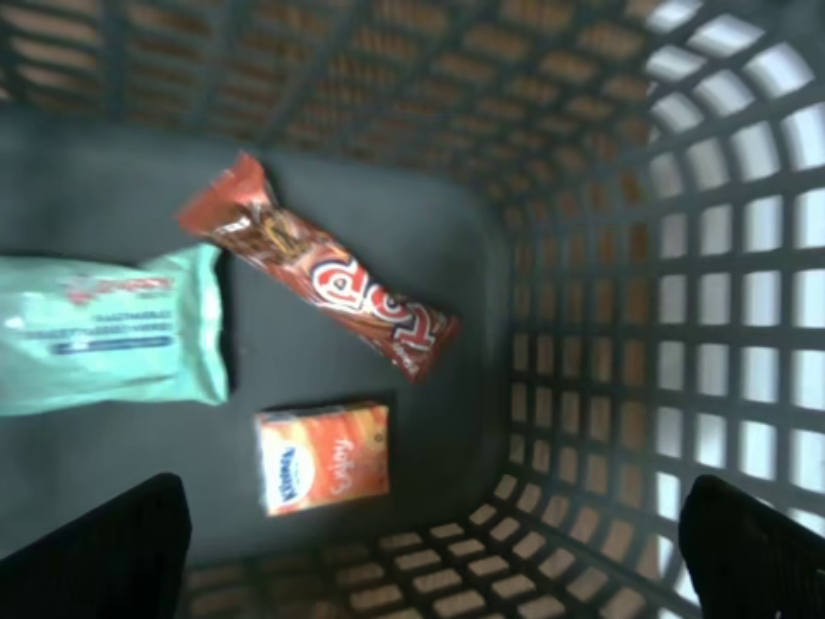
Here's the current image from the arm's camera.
Would the pale green crinkly plastic packet at (35, 336) sit on the right once the photo is rotated through 180 degrees? -> yes
If the orange packet at (325, 449) and the pale green crinkly plastic packet at (35, 336) were packed into a tray keeping their left-to-right order from the photo, which end would the orange packet at (325, 449) go in, right or left? -> right
